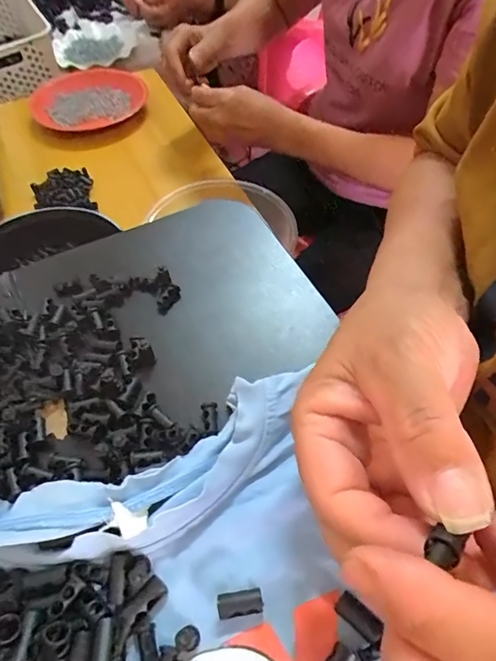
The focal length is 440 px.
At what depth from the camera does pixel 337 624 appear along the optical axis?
0.573 ft

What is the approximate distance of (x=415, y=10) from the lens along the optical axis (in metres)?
0.530

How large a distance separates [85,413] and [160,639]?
0.107 meters

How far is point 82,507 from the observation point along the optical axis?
19.1 centimetres

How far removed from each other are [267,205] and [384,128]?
0.188 metres

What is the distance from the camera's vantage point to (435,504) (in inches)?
4.83

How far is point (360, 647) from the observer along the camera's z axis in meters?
0.170

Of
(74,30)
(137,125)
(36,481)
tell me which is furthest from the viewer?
(74,30)

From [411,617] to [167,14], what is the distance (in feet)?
4.820

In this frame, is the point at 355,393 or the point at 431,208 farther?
the point at 431,208

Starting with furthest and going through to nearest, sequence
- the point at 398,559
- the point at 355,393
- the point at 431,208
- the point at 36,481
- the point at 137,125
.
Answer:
the point at 137,125
the point at 431,208
the point at 36,481
the point at 355,393
the point at 398,559

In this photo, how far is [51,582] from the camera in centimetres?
18.0

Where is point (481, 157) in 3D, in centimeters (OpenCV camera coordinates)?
(11.7, -8.7, 22.1)

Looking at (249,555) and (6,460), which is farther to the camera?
(6,460)

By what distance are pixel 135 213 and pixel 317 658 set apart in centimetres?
73.0

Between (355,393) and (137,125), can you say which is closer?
(355,393)

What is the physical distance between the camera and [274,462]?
21.1cm

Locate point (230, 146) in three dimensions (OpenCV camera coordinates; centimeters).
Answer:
(-2.4, -25.5, 61.0)

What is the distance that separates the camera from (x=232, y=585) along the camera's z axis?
0.183m

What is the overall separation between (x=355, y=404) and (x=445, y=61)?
0.548m

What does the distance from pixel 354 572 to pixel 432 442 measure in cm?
4.4

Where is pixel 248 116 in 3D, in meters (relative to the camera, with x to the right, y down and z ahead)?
(0.001, -0.286, 0.587)

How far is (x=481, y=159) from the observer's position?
221mm
